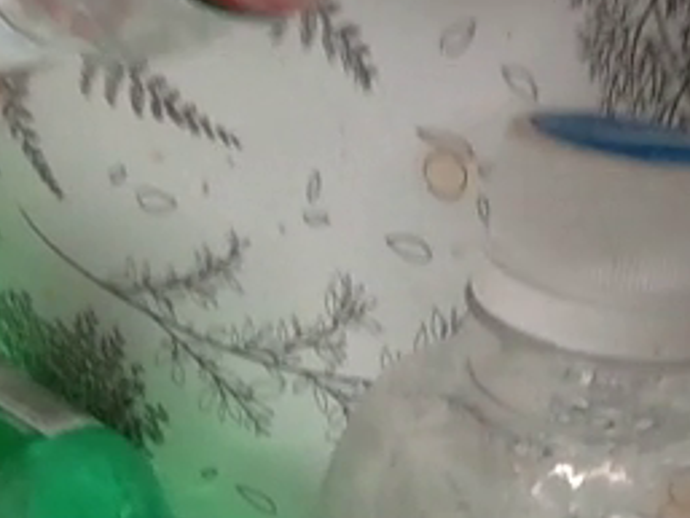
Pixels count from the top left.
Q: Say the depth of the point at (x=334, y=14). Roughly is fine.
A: 17 centimeters
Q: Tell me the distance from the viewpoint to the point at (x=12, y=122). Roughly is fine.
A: 21 centimeters
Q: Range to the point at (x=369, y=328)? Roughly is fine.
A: 18 centimeters
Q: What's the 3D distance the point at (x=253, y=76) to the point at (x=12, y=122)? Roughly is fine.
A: 6 centimeters
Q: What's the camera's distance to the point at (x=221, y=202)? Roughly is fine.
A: 19 centimeters
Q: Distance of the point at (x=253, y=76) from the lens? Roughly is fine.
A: 18 centimeters
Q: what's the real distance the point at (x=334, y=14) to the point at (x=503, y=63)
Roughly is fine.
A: 3 centimeters
